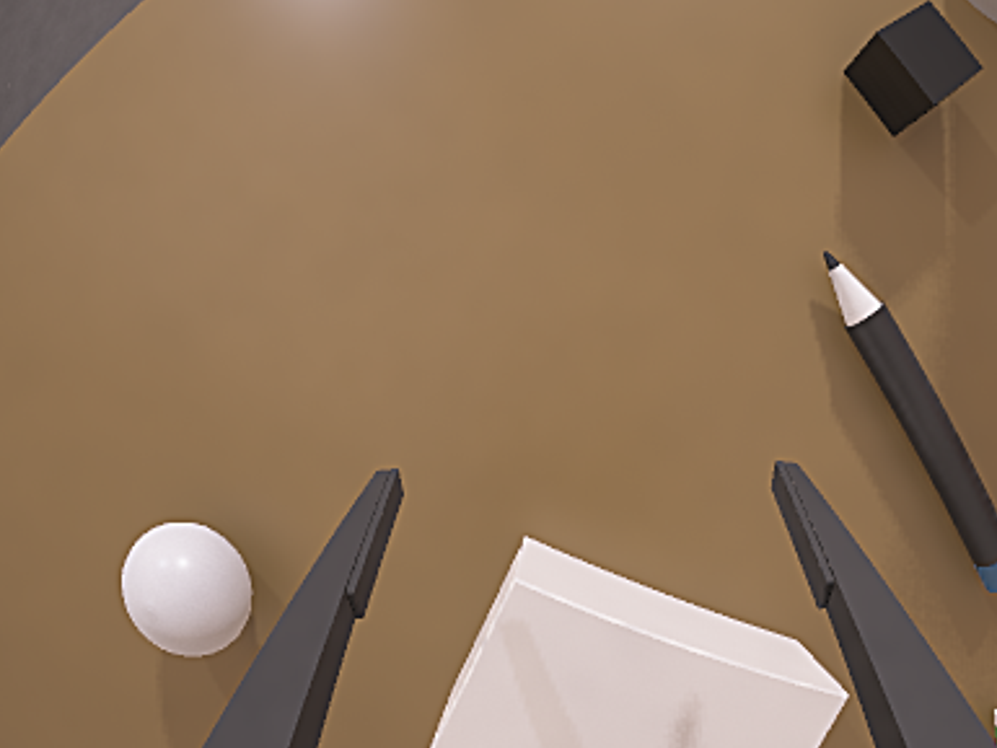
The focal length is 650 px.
Gripper-frame vertical error to the box @ (x=635, y=705) (m)?
0.069 metres down
Operator question: how far should I jog the arm left/right and up/down to center on the ball (m)?
0.112 metres left / 0.053 metres down
Teleop check — nudging the hand 0.2 metres forward, would it still be short of the cube @ (x=912, y=68)? Reply YES or NO.
NO
